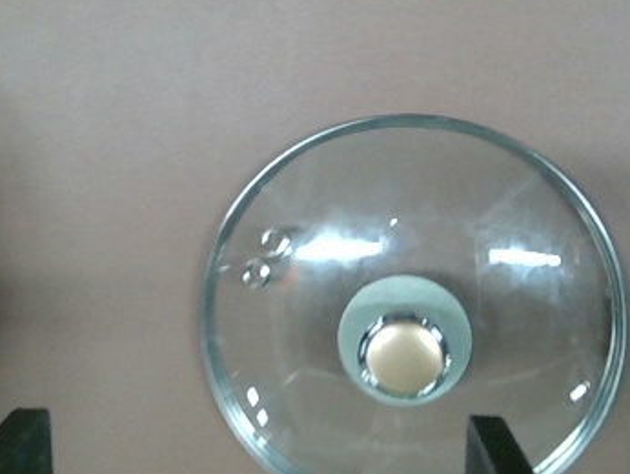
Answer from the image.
camera depth of point (459, 389): 41.8 cm
the lid located at (408, 316) depth from viewpoint: 35.9 cm
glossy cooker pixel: not in frame
